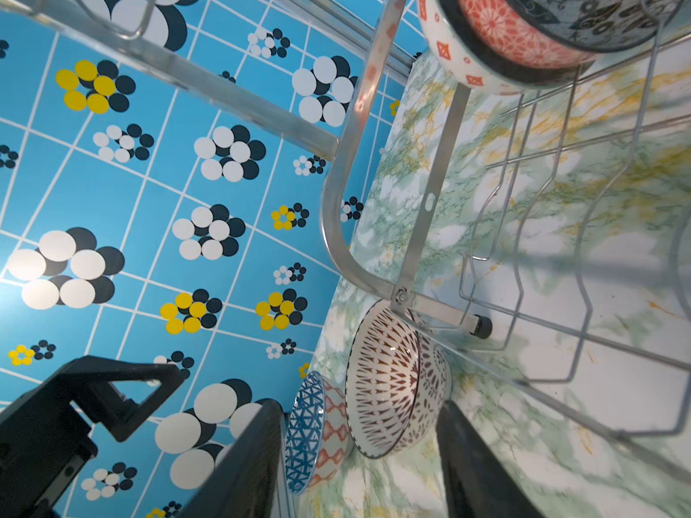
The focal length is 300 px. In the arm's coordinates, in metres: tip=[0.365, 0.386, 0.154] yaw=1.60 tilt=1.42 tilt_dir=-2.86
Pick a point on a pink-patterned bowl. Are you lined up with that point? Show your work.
Pink-patterned bowl: at (398, 374)
Spot straight below the gripper: (612, 479)
Offset right in the picture ≈ -0.132 m
Offset up in the picture ≈ 0.098 m
Picture right, in the arm's axes = (cos(yaw), sin(yaw)) = (cos(1.60), sin(1.60)) = (-0.029, 1.000)
Picture up, in the arm's axes = (-sin(yaw), cos(yaw)) = (-1.000, -0.029)
Move = offset right · picture right + offset up · picture up = -0.132 · (-0.029, 1.000) + 0.098 · (-1.000, -0.029) = (-0.094, -0.135) m
New position = tip + move = (0.365, 0.386) + (-0.094, -0.135) = (0.271, 0.251) m
Length of the move = √((-0.094)² + (-0.135)²) = 0.165 m
Lined up (within 0.02 m)? 0.165 ≥ 0.02, so no
